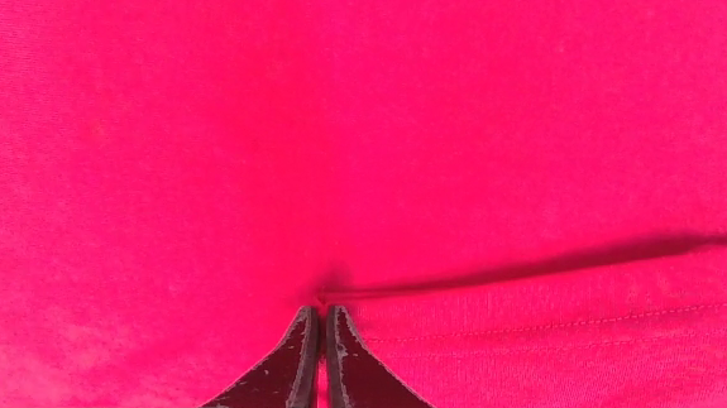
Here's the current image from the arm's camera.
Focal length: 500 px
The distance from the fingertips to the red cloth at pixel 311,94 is 64 mm.
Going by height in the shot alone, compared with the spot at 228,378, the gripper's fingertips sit higher.
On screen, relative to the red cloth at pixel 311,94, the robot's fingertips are lower.
